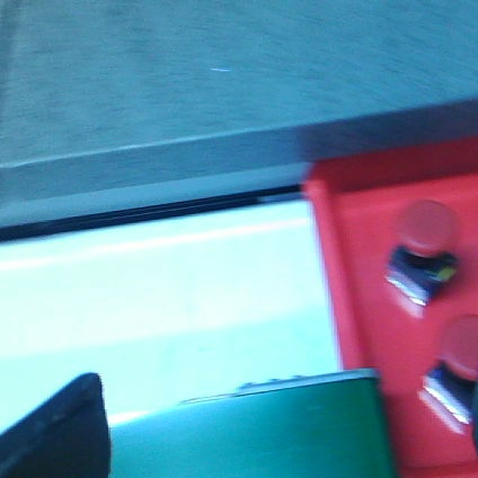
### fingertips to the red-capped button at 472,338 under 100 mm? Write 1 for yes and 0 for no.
0

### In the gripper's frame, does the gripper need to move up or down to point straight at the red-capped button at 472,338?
down

